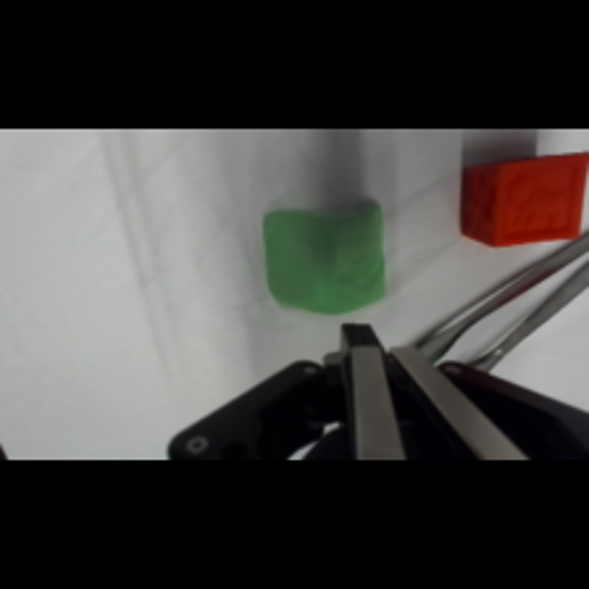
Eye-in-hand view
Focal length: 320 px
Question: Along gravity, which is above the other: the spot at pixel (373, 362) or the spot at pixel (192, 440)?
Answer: It's the spot at pixel (192, 440).

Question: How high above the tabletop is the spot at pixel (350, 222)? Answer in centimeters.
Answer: It's 3.1 cm up.

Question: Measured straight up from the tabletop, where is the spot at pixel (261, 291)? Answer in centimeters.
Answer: Its height is 0.0 cm.

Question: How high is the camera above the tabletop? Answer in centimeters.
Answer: The camera is at 27.4 cm.

